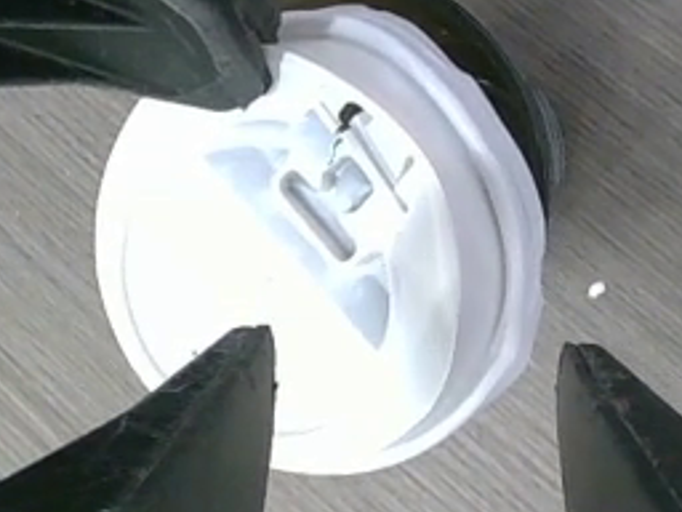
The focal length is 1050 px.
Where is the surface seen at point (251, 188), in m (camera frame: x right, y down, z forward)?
(-0.016, -0.012, 0.192)

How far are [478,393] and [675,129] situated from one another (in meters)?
0.12

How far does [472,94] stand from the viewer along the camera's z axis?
0.18 meters

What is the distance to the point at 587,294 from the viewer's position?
0.28 m

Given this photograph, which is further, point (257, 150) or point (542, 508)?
point (542, 508)

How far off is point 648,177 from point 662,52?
0.03 metres

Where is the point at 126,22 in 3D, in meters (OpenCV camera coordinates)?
(-0.030, -0.033, 0.148)

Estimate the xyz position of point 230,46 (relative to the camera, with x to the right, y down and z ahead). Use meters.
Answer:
(-0.016, -0.031, 0.158)

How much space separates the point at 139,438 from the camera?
0.11 m

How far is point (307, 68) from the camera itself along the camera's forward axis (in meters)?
0.17

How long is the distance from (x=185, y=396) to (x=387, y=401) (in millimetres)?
71

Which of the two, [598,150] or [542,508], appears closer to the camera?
[598,150]

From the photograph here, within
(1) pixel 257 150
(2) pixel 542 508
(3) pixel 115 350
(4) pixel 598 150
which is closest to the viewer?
(1) pixel 257 150

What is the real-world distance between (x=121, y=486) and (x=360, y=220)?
9.6 centimetres

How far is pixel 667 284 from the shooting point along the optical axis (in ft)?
0.90

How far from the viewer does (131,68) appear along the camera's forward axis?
0.17 meters

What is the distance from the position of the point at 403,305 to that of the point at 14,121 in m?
0.21

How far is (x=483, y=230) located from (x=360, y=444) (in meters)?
0.05

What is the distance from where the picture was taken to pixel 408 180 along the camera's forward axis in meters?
0.17

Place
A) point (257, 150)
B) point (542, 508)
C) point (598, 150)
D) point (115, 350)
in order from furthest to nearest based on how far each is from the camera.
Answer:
point (115, 350) > point (542, 508) > point (598, 150) > point (257, 150)

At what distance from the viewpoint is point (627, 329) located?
0.923 feet

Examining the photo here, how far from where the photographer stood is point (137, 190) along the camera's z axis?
20.0 centimetres
